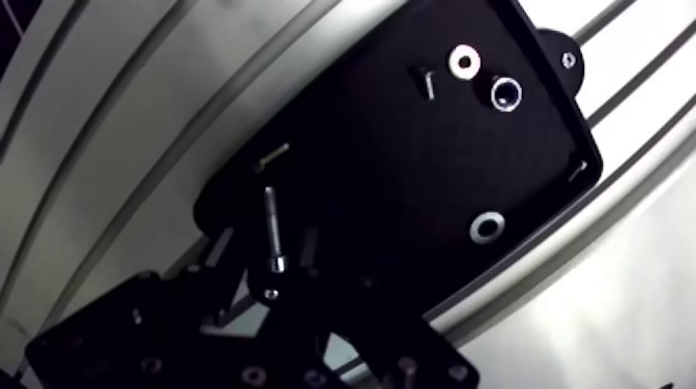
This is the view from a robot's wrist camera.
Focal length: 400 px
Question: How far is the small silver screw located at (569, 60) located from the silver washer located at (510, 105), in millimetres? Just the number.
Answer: 46

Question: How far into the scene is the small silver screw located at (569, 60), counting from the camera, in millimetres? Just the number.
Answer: 178

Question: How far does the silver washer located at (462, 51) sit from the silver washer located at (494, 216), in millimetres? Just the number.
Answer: 100

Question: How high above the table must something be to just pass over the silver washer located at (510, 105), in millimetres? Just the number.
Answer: 16

